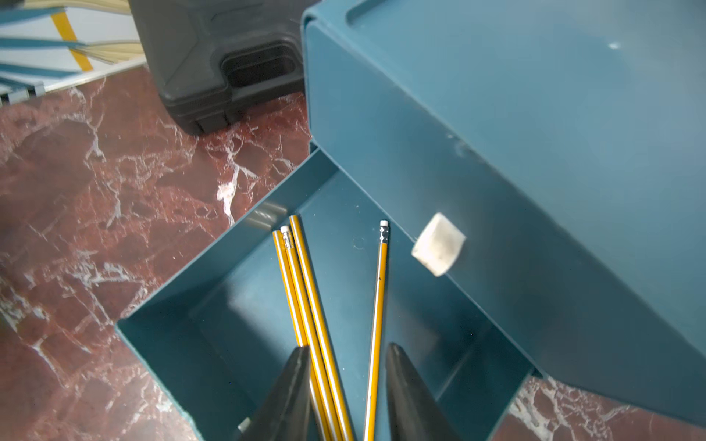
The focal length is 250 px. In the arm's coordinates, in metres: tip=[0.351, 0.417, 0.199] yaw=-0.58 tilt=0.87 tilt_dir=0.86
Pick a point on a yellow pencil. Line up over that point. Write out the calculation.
Yellow pencil: pixel (373, 371)
Where the gripper would land: (327, 342)
Offset right in the image ≈ 0.035 m
Offset up in the image ≈ -0.017 m
Image right, in the arm's axes = (cos(yaw), sin(yaw)) = (cos(-0.58), sin(-0.58)) = (0.836, -0.548)
Image up, in the arm's axes = (-sin(yaw), cos(yaw)) = (0.548, 0.836)
Move = offset right * image right + offset up * image up = 0.035 * (0.836, -0.548) + (-0.017) * (0.548, 0.836) = (0.020, -0.033) m
Target = tip + move = (0.351, 0.417) + (0.020, -0.033) = (0.371, 0.384) m
Length of the move = sqrt(0.020^2 + (-0.033)^2) = 0.039 m
Lined up already (within 0.02 m)? 0.039 >= 0.02, so no
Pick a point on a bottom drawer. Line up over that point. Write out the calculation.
Bottom drawer: pixel (209, 334)
Where the gripper would land: (327, 342)
Offset right in the image ≈ -0.090 m
Offset up in the image ≈ 0.004 m
Image right, in the arm's axes = (cos(yaw), sin(yaw)) = (cos(-0.58), sin(-0.58)) = (0.836, -0.548)
Image up, in the arm's axes = (-sin(yaw), cos(yaw)) = (0.548, 0.836)
Move = offset right * image right + offset up * image up = -0.090 * (0.836, -0.548) + 0.004 * (0.548, 0.836) = (-0.073, 0.053) m
Target = tip + move = (0.351, 0.417) + (-0.073, 0.053) = (0.278, 0.470) m
Length of the move = sqrt((-0.073)^2 + 0.053^2) = 0.090 m
Lined up already (within 0.02 m)? 0.090 >= 0.02, so no
